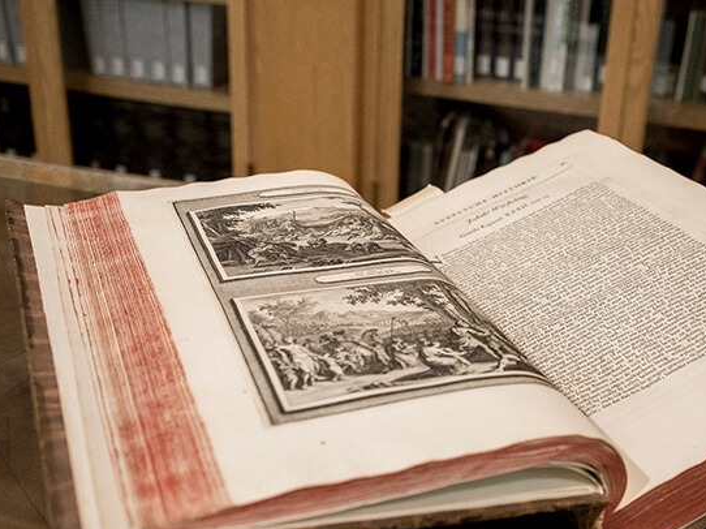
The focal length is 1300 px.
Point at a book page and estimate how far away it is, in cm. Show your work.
Position in the image: (278, 348)
Edge pixels: (47, 317), (598, 430)
Size in pixels = √((598 - 47)² + (430 - 317)²) = 562 px
True size ≈ 32.4 cm
Distance = focal length × true size / size in pixels = 1300 × 32.4 / 562 = 74.9 cm
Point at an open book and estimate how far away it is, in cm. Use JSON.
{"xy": [448, 360], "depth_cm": 74.9}
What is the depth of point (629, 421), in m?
0.78
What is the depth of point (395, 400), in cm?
71.0
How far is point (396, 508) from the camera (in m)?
0.67
